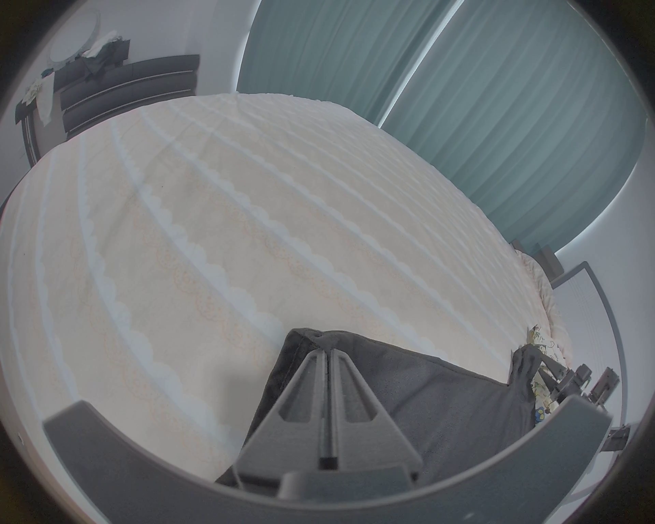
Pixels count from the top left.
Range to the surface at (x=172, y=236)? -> 0.127 metres.
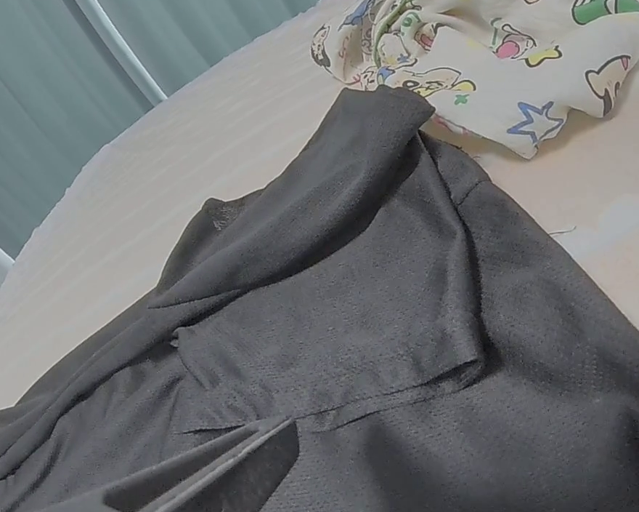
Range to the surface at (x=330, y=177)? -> 0.179 metres.
